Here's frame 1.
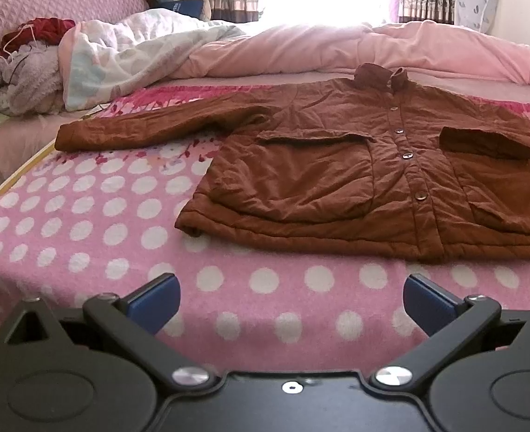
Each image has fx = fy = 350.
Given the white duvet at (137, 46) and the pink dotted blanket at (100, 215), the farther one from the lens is the white duvet.
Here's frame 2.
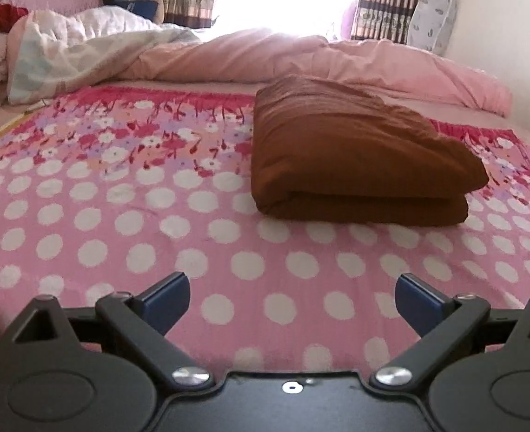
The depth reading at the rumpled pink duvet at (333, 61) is 1015 millimeters.
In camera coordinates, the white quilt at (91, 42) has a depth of 852 millimeters.
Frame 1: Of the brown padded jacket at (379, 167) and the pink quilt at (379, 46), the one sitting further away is the pink quilt.
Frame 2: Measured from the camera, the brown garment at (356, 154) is 370 millimeters away.
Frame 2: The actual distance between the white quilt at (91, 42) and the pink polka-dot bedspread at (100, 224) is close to 787 millimeters.
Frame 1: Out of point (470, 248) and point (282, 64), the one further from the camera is point (282, 64).
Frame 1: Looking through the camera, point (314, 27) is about 962 millimeters away.
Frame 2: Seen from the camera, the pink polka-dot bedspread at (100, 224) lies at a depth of 370 millimeters.
